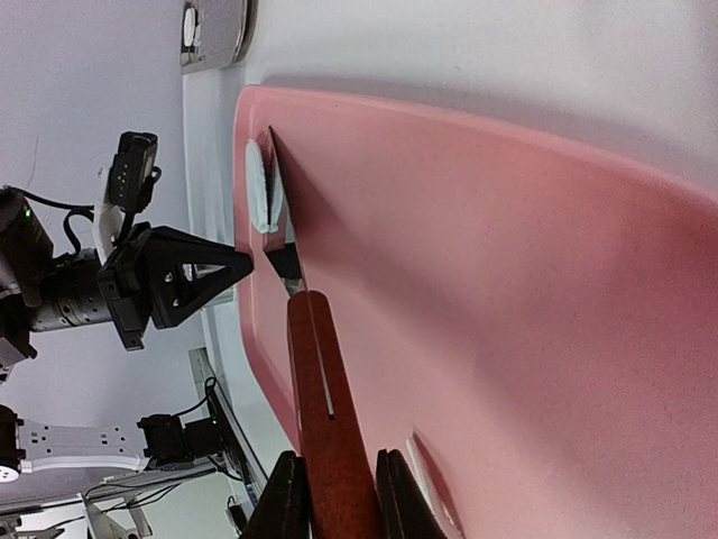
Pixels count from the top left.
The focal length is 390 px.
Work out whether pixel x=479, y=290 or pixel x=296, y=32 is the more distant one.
pixel x=296, y=32
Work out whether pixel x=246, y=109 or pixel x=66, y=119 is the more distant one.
pixel x=66, y=119
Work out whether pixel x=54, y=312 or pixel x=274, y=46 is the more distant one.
pixel x=54, y=312
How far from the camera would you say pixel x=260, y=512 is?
6.4 cm
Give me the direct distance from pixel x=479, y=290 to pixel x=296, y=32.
15.7 cm
